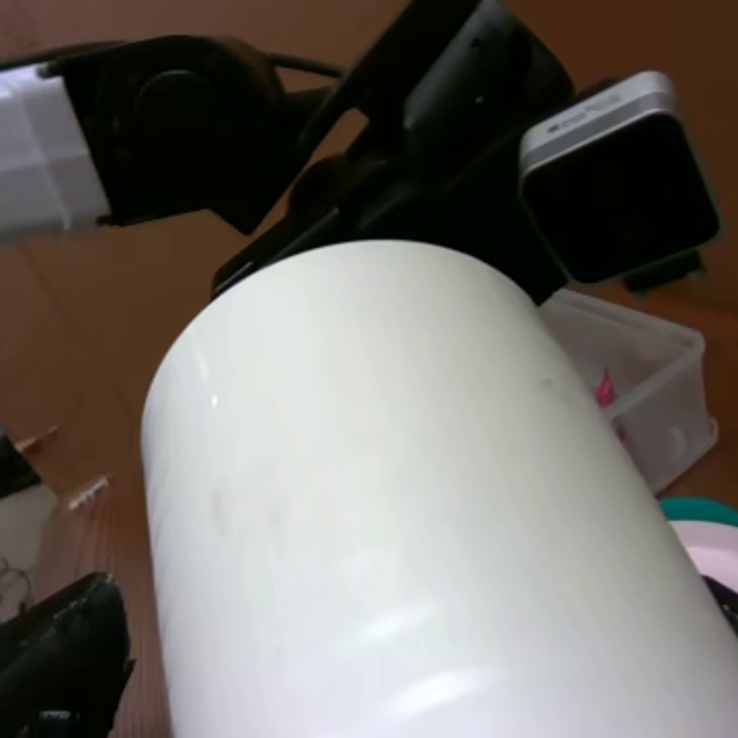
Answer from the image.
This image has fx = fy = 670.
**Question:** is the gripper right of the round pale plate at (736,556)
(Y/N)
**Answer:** N

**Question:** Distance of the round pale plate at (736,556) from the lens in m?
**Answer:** 0.436 meters

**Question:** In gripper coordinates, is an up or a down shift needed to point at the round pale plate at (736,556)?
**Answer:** down

